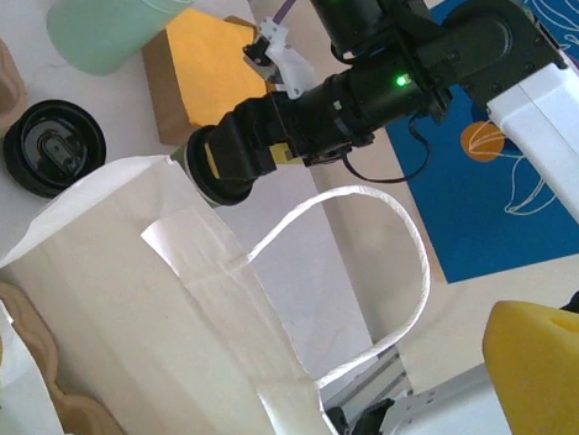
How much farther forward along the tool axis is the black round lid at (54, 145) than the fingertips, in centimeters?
Still 35.3 cm.
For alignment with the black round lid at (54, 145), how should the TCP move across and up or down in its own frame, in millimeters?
Shift 176 mm to the left and 129 mm down.
